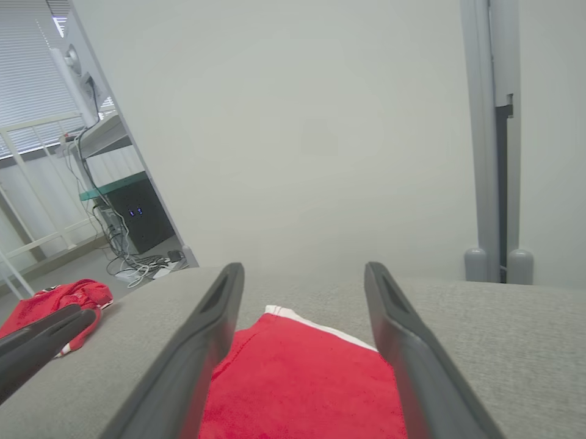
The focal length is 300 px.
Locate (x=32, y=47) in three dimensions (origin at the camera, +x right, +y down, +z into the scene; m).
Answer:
(-2.227, -1.473, 2.625)

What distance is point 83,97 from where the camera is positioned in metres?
1.50

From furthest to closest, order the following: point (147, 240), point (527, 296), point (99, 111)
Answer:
point (147, 240) > point (99, 111) > point (527, 296)

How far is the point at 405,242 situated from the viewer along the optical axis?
0.64m

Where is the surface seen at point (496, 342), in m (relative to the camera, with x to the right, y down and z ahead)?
(0.149, 0.090, 0.209)

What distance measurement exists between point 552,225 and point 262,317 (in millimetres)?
508

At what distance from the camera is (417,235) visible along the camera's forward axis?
0.61 meters

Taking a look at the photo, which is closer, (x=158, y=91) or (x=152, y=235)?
(x=158, y=91)

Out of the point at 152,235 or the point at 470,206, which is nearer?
the point at 470,206

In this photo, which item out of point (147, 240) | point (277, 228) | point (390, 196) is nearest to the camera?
point (390, 196)

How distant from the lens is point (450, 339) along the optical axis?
0.22m

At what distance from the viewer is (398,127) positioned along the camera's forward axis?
1.813ft

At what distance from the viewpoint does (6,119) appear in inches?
98.19

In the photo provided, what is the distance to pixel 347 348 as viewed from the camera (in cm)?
18.7

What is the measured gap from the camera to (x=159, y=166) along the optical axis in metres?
1.02

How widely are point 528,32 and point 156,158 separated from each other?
97.0cm

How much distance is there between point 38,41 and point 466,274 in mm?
3664

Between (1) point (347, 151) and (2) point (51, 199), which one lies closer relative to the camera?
(1) point (347, 151)

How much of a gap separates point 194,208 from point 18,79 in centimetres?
275.2

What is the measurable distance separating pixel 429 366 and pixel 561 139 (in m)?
0.53

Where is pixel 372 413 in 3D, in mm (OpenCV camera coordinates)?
(40, 97, 141)

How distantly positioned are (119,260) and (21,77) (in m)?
1.86

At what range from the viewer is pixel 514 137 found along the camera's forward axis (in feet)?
1.50
